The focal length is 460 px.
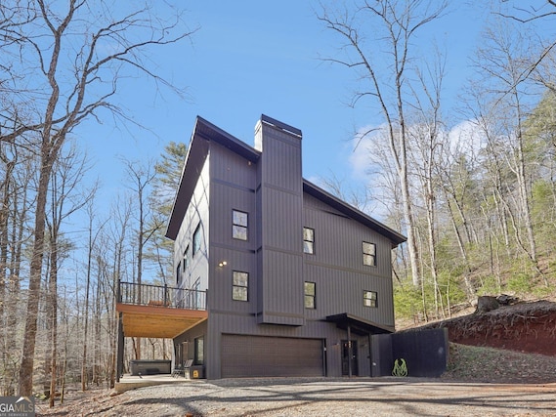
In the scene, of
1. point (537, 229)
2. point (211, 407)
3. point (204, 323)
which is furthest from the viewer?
point (537, 229)

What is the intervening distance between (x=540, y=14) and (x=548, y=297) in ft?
41.4

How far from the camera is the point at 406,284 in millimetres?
23569

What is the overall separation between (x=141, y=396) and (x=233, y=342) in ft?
13.8

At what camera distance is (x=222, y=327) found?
14.8 m

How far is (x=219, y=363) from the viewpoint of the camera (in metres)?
14.5

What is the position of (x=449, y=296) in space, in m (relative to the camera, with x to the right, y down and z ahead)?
(8.01, 4.09, 21.23)

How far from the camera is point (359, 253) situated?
758 inches

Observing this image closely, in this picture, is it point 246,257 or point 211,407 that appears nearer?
point 211,407

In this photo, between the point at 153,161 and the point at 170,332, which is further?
the point at 153,161

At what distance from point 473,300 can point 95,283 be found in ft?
72.9

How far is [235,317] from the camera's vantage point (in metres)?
15.2

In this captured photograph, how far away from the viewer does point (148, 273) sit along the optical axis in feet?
115

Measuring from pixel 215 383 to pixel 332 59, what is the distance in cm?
1925

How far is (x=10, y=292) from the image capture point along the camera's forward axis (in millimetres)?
10119

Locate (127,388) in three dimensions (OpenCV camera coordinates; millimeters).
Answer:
(-4502, 5381, 13809)

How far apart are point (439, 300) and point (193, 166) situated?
1325 centimetres

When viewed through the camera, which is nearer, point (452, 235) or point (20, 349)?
point (20, 349)

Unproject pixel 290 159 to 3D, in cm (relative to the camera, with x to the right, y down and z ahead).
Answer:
(48, -186, 1745)

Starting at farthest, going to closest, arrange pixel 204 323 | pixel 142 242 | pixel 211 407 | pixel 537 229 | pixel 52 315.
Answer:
pixel 142 242, pixel 537 229, pixel 52 315, pixel 204 323, pixel 211 407

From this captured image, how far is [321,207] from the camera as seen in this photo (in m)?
18.6

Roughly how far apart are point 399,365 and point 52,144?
1502cm

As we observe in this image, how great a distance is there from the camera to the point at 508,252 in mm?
24569
